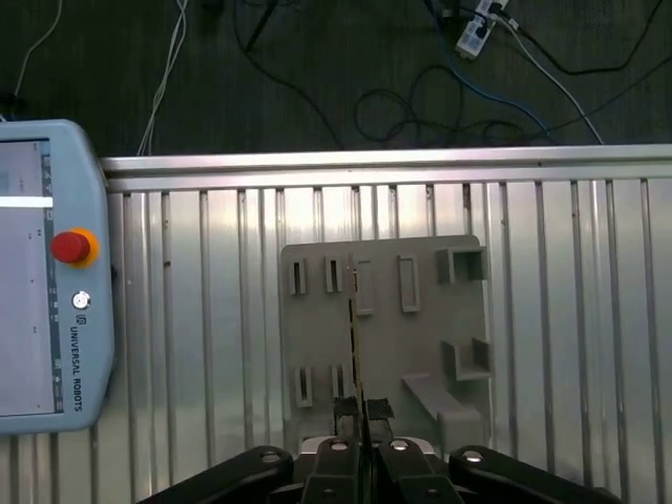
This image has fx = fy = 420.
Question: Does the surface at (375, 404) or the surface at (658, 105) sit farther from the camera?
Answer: surface at (658, 105)

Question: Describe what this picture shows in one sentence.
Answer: A robot gripper is positioned over a grey plate with raised holders on a ribbed metal table, with a control pendant to the left and cables on the dark floor behind.

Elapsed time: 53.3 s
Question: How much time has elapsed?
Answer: The elapsed time is 53.3 s.

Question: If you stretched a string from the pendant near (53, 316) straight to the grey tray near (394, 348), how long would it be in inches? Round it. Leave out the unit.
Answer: 13

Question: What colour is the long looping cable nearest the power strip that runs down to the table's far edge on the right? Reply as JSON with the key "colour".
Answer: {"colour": "blue"}

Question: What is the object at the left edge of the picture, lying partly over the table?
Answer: It is a Universal Robots teach pendant.

